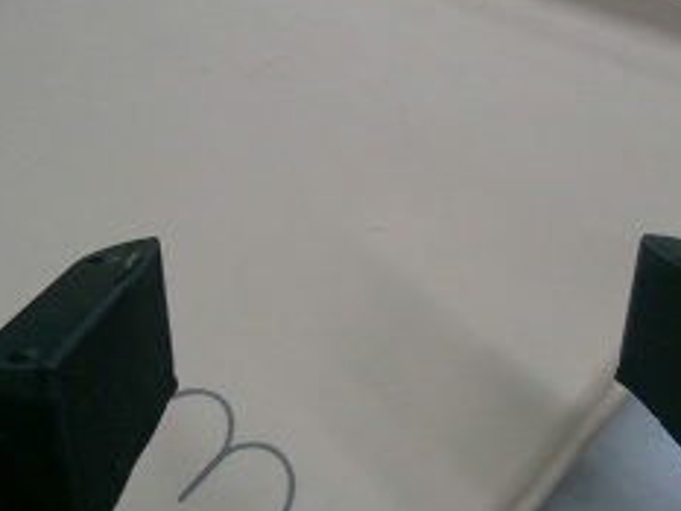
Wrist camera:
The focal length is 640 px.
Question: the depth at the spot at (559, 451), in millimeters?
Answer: That's 126 millimeters.

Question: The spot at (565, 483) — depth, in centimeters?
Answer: The spot at (565, 483) sits about 12.5 centimeters away.

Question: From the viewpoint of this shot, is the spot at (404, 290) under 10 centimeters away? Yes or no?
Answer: No

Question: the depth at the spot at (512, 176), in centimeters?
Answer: Roughly 16.7 centimeters from the viewpoint.

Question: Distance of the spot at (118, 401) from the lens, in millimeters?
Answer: 83 millimeters, roughly.

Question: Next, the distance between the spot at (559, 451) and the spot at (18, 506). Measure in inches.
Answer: They're about 3.9 inches apart.

